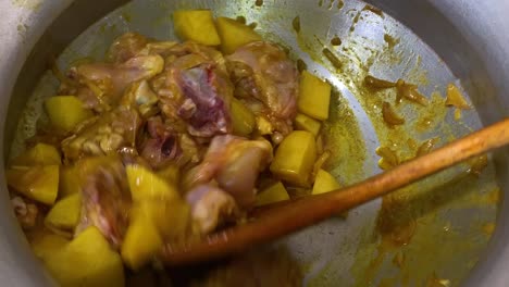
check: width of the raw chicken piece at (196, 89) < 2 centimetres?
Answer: no
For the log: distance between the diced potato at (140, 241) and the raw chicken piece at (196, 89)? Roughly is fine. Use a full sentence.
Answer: Measured point to point, the diced potato at (140, 241) and the raw chicken piece at (196, 89) are 11 centimetres apart.
